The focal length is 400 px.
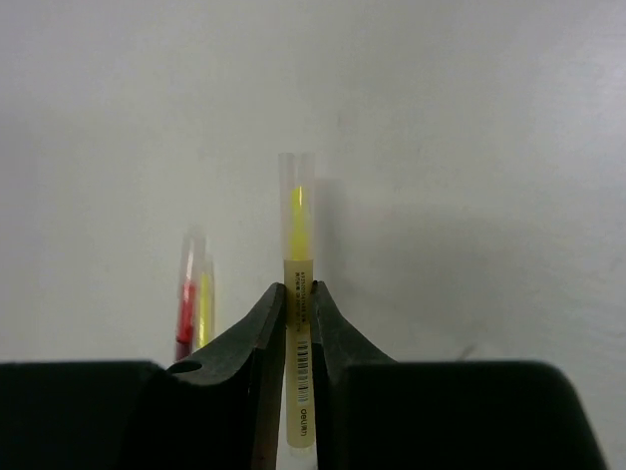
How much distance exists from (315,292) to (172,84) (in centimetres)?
18.4

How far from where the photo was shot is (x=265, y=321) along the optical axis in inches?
3.98

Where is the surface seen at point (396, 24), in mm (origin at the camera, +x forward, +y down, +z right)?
(171, -91, 36)

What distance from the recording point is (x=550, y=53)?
14.3 centimetres

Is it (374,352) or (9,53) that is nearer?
(374,352)

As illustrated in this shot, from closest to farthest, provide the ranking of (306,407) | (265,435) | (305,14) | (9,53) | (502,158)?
1. (265,435)
2. (306,407)
3. (502,158)
4. (305,14)
5. (9,53)

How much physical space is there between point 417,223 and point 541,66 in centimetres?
7.5

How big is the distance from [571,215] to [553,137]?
0.097 feet

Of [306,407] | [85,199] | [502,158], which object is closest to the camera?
[306,407]

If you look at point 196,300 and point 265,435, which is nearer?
point 265,435

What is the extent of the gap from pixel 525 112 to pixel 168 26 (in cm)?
20.9

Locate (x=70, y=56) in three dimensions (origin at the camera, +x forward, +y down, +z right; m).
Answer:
(0.298, -0.135, -0.184)

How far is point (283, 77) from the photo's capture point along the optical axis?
203 millimetres

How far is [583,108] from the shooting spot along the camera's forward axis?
0.458ft

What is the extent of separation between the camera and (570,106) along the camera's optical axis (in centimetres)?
14.1

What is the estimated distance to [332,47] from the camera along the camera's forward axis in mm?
187

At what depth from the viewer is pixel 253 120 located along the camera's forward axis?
0.21 m

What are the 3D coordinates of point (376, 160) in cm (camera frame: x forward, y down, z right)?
(18.1, -3.4, 2.9)

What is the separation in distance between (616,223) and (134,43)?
284 mm

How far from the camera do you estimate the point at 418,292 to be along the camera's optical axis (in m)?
0.18

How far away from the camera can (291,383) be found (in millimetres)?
131

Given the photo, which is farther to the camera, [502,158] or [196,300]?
[196,300]

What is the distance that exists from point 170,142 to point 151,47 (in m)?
0.06
